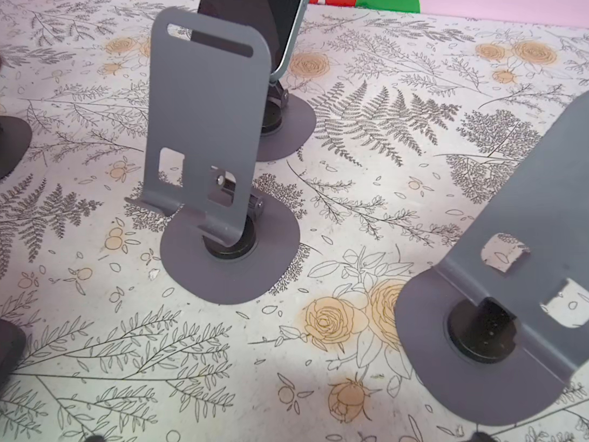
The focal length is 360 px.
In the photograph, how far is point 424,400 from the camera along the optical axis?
17.3 cm

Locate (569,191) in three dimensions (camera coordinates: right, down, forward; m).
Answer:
(0.098, -0.009, 0.132)

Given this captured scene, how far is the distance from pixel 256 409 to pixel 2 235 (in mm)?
196

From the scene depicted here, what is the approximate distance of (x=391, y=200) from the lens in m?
0.250

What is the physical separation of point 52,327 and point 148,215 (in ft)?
0.273

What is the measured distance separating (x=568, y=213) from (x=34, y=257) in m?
0.275

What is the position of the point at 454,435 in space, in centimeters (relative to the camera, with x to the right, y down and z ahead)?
(7.4, 9.3, 16.4)

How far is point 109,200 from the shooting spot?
248 mm

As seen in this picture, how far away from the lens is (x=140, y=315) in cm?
19.8

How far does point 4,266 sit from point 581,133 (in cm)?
29.4

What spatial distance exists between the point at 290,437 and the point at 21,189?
0.240 meters

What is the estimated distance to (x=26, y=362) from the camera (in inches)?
7.16

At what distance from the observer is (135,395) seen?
0.173m

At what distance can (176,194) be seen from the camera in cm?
17.9

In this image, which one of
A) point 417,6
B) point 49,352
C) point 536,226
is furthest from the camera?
point 417,6

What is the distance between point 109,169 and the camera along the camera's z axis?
26.7cm

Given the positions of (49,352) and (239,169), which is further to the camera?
(49,352)

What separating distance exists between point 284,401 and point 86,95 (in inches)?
11.59

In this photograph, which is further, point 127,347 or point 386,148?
point 386,148

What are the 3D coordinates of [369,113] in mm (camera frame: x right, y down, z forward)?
(61, -81, 306)

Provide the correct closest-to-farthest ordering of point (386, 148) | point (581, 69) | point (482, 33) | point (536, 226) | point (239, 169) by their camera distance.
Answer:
point (536, 226), point (239, 169), point (386, 148), point (581, 69), point (482, 33)

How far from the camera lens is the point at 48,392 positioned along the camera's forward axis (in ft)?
0.568
